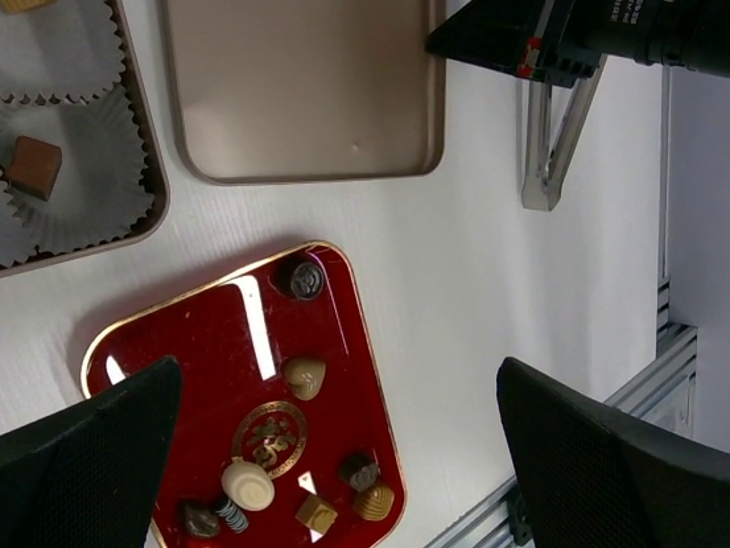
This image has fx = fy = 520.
### A gripper heading camera-left to come level with the brown square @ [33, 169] halts here. Which error is this, overshot or stopped short?
(A) stopped short (B) overshot
A

### Relative to the brown square, is the camera's pointing error a leftward one?
(A) no (B) yes
A

